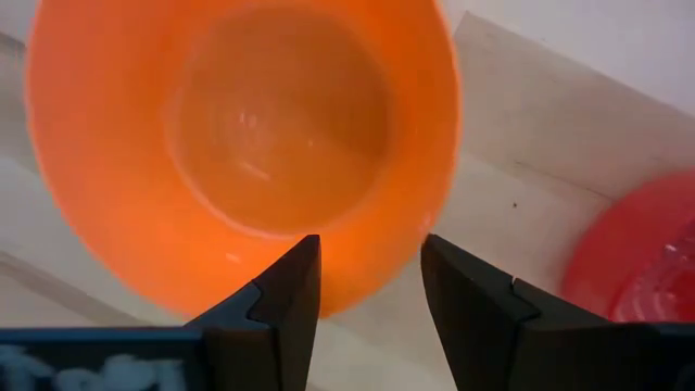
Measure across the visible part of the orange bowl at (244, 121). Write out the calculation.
Real size ~ 11.9 cm
Edges: (39, 158), (455, 158)
Size in pixels = 455 - 39 = 416 px
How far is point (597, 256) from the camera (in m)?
0.123
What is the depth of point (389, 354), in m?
0.149
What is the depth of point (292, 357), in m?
0.069
